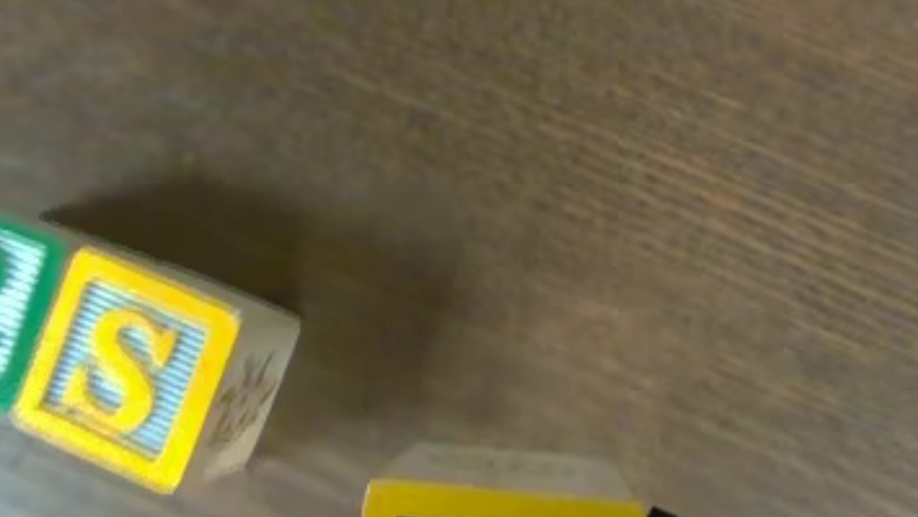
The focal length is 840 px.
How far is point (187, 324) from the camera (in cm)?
13.0
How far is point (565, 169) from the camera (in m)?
0.155
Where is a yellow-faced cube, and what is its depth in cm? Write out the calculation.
Pixel: (161, 355)
Edges: (44, 333), (265, 417)
Apparent size = √((265 - 44)² + (417 - 333)²) = 236 px
True size ≈ 4.0 cm
Depth = focal length × true size / apparent size = 840 × 4.0 / 236 = 14.2 cm
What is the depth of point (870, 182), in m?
0.147
